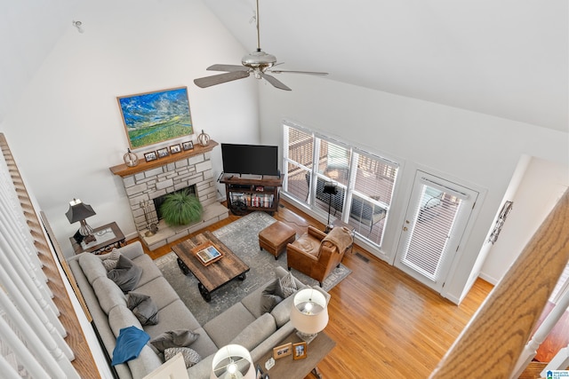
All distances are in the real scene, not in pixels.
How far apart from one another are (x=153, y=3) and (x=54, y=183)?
10.1 feet

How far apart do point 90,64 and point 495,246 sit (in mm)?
6557

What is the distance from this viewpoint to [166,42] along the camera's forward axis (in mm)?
5082

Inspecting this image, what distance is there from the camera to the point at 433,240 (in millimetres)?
4711

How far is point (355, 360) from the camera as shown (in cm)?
397

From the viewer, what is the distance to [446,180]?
4258 mm

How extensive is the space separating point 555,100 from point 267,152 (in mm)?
4297

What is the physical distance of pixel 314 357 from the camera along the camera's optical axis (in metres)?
3.35

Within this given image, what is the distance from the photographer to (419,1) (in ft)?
8.10

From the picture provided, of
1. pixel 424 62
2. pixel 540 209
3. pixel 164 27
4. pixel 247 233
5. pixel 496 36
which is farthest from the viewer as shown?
pixel 247 233

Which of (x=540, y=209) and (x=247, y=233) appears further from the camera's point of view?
(x=247, y=233)

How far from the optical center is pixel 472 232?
4.22 metres

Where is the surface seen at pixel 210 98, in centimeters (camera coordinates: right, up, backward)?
(-140, 173, -595)

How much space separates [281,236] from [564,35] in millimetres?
4311

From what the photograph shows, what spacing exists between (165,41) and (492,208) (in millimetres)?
5325

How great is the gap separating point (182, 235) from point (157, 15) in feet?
12.4

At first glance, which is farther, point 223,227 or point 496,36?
point 223,227

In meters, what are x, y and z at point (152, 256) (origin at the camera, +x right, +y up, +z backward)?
(-2.34, -1.20, -5.59)

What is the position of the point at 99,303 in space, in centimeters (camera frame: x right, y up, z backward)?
(-217, -133, -369)

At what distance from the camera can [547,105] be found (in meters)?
2.90

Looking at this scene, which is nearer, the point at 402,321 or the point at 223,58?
the point at 402,321

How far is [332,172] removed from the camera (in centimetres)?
588

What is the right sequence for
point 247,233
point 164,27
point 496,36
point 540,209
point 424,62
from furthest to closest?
point 247,233, point 164,27, point 540,209, point 424,62, point 496,36
